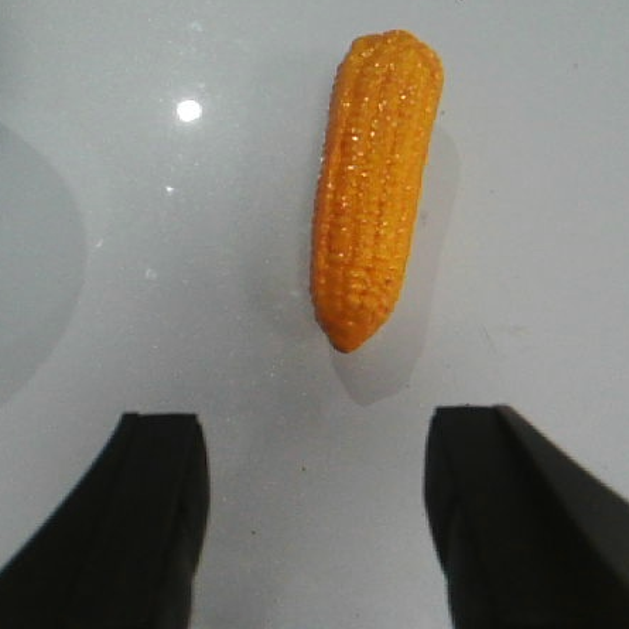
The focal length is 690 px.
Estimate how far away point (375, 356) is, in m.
0.292
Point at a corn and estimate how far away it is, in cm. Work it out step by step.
Position in the image: (386, 92)
Edge pixels: (336, 348), (398, 32)
Size in pixels = √((398 - 336)² + (348 - 32)²) = 322 px
Real size ≈ 13.4 cm
Distance from the camera = focal length · real size / size in pixels = 690 · 13.4 / 322 = 28.7 cm
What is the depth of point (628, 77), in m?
0.327
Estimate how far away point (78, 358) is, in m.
0.298
